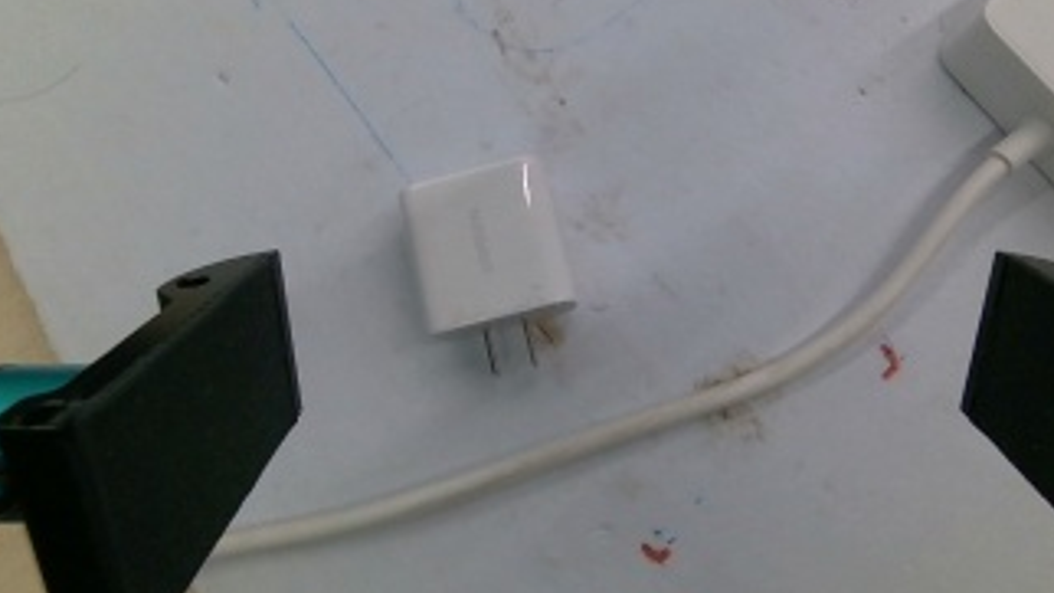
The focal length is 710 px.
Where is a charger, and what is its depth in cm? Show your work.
Pixel: (482, 211)
Edge pixels: (421, 286), (564, 252)
Size in the image = sqrt((564 - 421)**2 + (286 - 252)**2) = 147 px
Actual size ~ 4.5 cm
Distance = focal length * actual size / size in the image = 710 * 4.5 / 147 = 21.7 cm
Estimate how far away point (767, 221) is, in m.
0.241
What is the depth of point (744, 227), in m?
0.241
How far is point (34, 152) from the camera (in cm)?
26.3
